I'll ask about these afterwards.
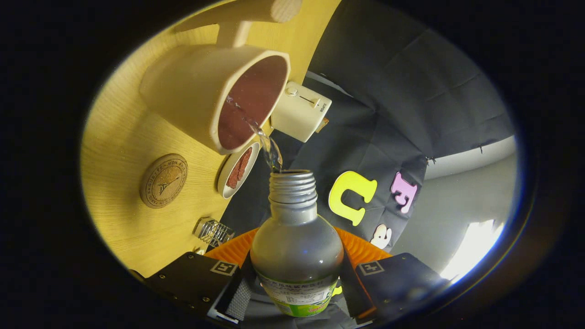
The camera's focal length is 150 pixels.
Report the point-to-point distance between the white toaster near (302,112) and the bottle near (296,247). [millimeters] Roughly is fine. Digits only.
410
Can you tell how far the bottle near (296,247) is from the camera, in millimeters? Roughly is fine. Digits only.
76
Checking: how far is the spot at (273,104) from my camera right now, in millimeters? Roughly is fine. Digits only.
117
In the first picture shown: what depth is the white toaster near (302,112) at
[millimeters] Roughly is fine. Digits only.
405
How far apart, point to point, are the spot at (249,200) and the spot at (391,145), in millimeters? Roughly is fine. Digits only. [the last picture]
1071
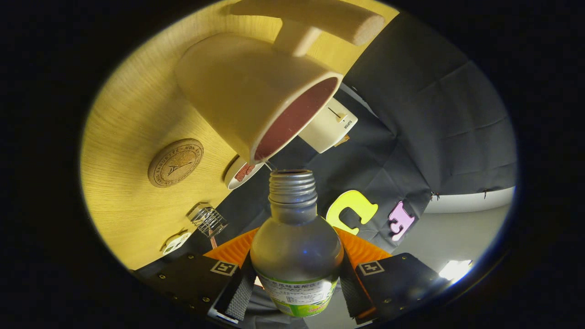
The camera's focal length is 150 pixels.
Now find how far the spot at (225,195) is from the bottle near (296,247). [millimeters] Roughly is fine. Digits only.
555
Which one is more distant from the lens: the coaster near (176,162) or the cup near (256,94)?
coaster
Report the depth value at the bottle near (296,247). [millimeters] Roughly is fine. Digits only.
77
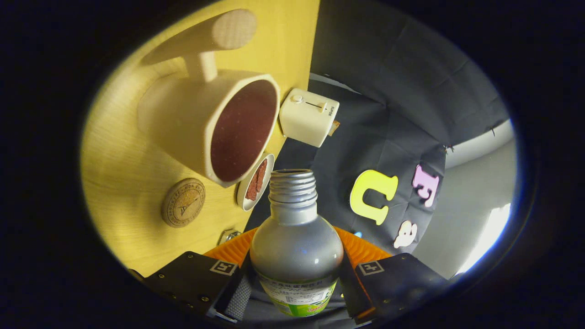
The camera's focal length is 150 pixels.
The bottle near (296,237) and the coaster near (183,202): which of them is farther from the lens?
coaster
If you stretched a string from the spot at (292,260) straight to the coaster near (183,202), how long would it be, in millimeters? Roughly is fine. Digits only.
171
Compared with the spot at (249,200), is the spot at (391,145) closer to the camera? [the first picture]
No
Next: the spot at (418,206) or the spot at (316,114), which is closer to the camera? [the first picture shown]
spot at (316,114)
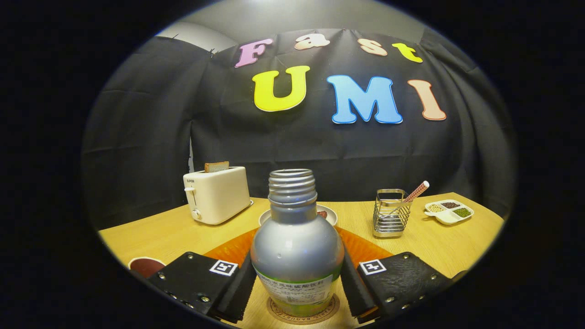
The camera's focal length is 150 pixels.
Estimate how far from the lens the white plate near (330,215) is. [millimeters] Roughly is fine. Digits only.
361
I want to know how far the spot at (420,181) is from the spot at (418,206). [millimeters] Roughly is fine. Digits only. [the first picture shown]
291
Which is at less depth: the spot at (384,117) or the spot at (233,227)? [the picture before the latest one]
spot at (233,227)
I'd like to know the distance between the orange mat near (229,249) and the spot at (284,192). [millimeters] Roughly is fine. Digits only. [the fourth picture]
71
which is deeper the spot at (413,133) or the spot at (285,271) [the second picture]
spot at (413,133)
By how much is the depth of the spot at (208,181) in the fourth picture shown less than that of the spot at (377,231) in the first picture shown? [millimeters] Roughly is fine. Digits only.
533
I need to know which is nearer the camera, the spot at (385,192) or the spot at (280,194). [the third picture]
spot at (280,194)
